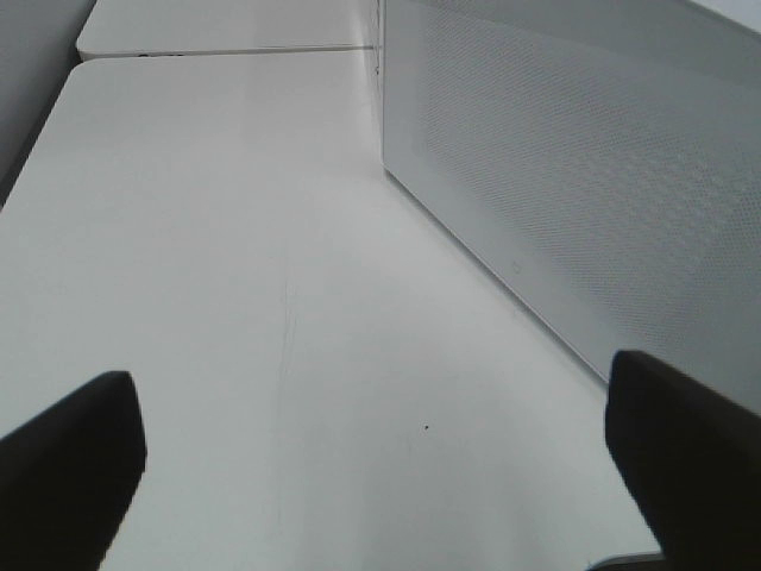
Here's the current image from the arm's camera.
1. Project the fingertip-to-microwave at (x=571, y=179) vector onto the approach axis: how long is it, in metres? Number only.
0.24
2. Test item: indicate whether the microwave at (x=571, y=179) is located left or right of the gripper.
right
